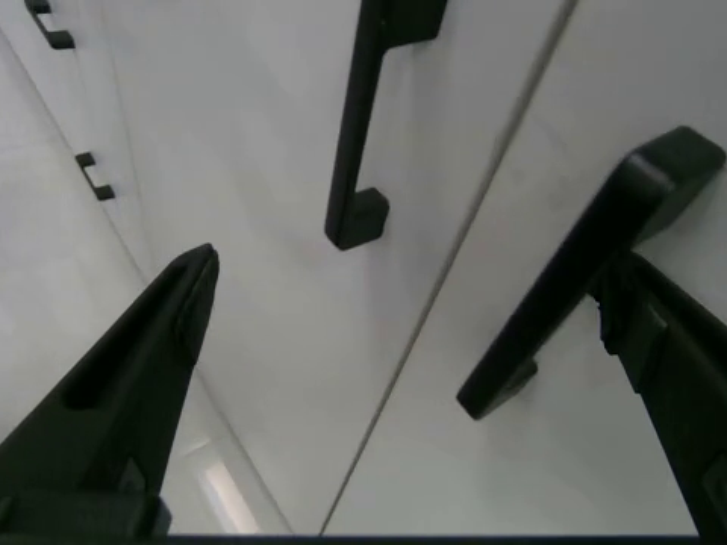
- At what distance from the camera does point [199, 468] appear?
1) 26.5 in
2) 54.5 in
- 1
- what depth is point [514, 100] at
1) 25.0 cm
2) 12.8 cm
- 2
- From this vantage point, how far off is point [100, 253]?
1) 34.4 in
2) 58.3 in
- 1
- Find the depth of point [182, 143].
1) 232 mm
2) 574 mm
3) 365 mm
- 3
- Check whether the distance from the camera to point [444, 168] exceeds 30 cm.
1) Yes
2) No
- 2
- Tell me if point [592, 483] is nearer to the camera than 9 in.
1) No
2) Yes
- 2
